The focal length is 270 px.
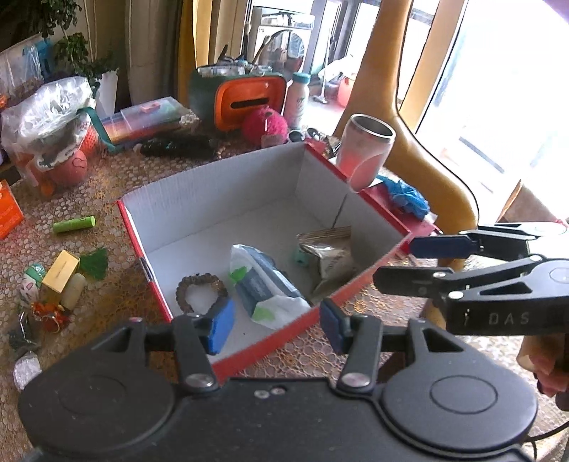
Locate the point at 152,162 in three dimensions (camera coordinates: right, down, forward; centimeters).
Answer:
(-25.3, -16.1, 47.1)

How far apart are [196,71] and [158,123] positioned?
0.471 ft

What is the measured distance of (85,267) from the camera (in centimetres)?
30.3

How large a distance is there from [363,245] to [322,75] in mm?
2486

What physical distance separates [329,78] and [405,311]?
256.7 centimetres

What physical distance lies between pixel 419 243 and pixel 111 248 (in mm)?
388

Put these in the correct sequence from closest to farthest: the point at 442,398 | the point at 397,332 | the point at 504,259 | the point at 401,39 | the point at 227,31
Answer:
the point at 442,398 → the point at 397,332 → the point at 504,259 → the point at 401,39 → the point at 227,31

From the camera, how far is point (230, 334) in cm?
29.1

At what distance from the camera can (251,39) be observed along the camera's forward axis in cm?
131.4

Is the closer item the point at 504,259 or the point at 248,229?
the point at 504,259

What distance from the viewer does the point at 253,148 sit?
0.543 meters

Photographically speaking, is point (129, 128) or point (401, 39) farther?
point (401, 39)

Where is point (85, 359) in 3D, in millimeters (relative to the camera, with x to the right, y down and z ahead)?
(-58, 35, 57)

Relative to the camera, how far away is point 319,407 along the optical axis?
0.169 ft

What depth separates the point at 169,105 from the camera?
1.759 feet

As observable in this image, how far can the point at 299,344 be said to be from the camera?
0.987 feet

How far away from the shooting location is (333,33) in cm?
192.2

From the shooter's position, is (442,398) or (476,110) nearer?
(442,398)

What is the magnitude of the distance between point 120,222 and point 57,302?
169 mm

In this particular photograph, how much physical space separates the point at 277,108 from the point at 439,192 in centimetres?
60.0

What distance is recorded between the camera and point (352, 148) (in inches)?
16.20

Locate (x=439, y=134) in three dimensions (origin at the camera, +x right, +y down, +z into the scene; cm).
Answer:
(141.7, -95.8, 189.6)

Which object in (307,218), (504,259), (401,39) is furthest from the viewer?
(401,39)
